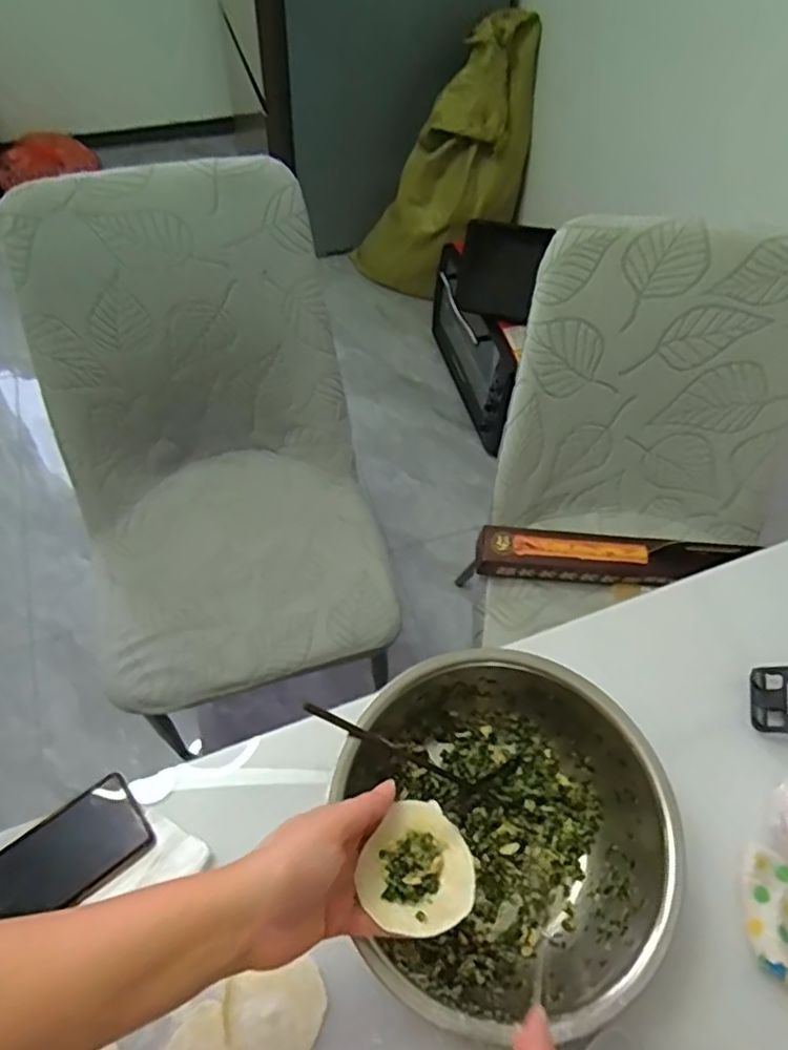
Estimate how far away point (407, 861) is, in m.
0.417
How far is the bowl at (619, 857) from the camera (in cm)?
54.7
